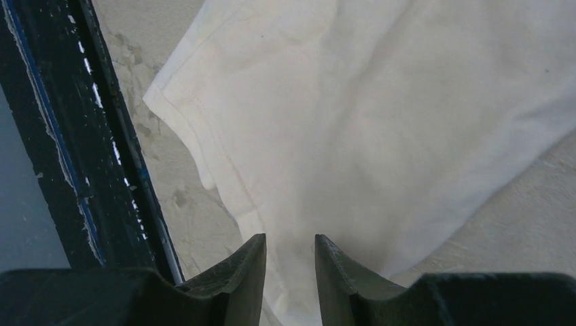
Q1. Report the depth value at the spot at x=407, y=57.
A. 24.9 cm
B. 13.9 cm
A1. B

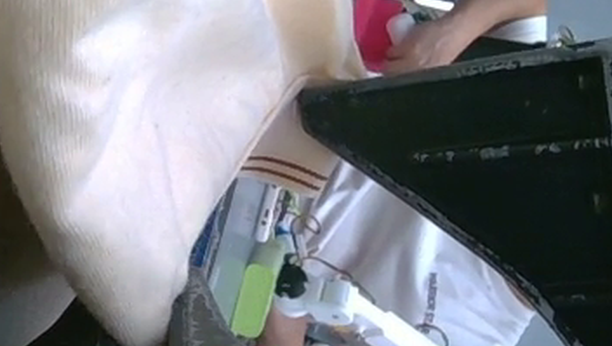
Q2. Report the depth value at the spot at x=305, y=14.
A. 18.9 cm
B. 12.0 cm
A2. A

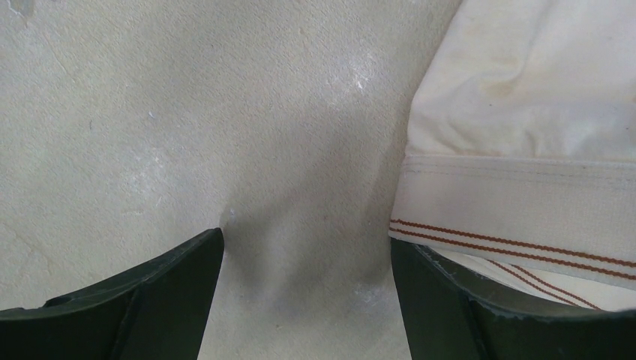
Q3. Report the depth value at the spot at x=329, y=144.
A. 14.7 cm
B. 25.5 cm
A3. A

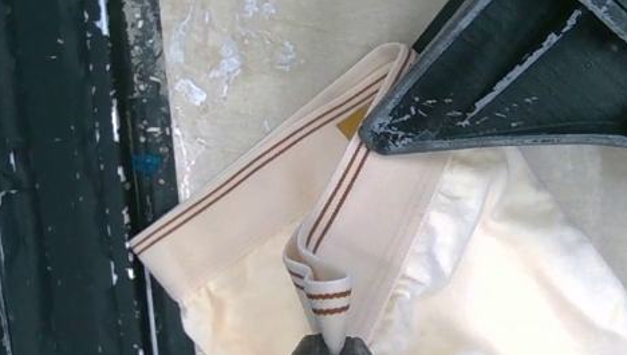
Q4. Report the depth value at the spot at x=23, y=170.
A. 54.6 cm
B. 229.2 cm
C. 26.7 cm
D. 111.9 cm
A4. C

